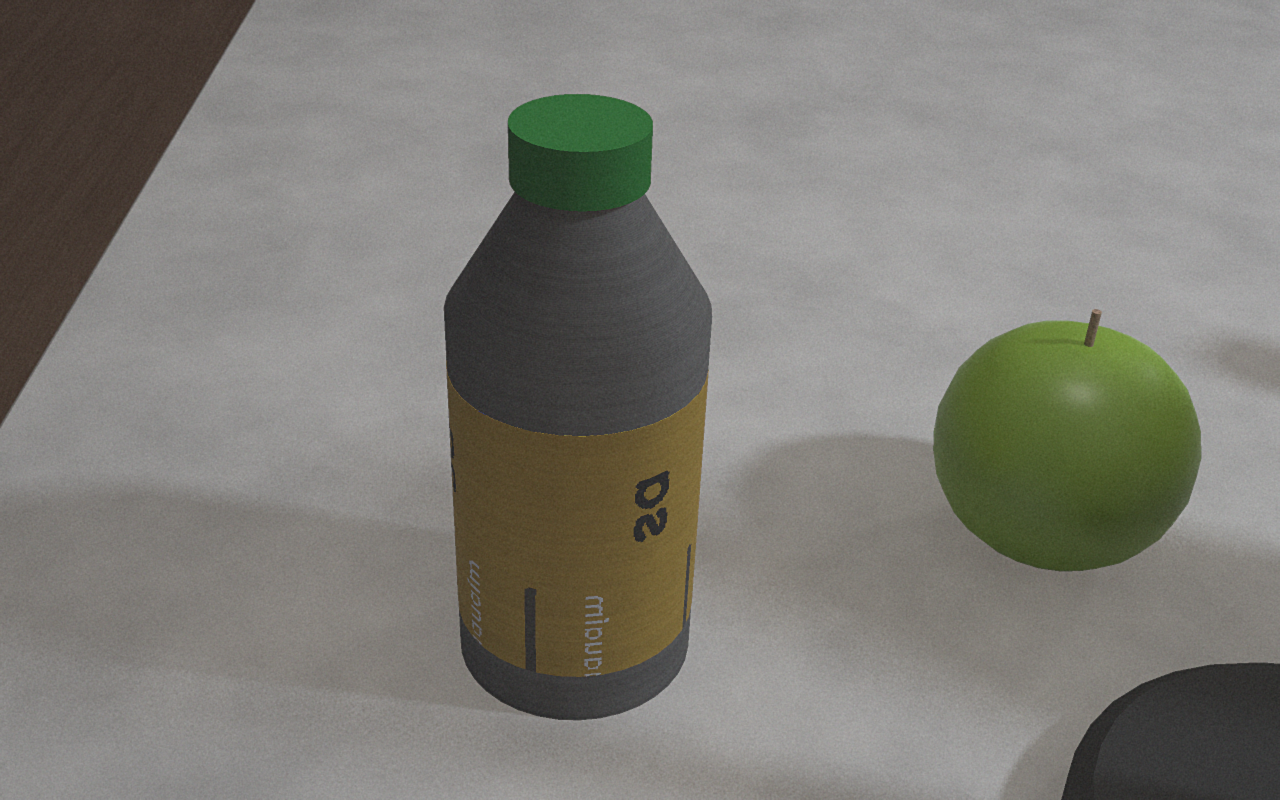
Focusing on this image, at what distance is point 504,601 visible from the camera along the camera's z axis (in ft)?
1.087

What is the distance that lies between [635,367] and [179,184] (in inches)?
14.05

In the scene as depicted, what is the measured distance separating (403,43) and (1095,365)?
46.7cm

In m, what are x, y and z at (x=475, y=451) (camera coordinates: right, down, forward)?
(-0.036, 0.011, 0.313)

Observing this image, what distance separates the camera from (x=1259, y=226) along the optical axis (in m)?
0.586

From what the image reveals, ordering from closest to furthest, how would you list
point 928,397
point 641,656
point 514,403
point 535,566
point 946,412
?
1. point 514,403
2. point 535,566
3. point 641,656
4. point 946,412
5. point 928,397

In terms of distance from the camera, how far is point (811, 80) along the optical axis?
70.5cm

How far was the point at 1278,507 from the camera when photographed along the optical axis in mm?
428

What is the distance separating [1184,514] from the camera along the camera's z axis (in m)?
0.424

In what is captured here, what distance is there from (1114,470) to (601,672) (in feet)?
0.459

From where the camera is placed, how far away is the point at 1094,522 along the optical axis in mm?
364

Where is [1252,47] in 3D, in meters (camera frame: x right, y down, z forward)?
(0.332, -0.191, 0.767)

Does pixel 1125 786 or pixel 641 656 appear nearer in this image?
pixel 1125 786

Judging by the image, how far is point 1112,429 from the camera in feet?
1.180

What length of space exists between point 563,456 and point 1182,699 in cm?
16.0

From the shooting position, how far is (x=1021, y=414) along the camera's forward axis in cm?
36.6

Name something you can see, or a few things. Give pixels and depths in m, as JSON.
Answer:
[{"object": "bottle", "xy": [576, 422], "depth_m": 0.297}]

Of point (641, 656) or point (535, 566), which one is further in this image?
point (641, 656)
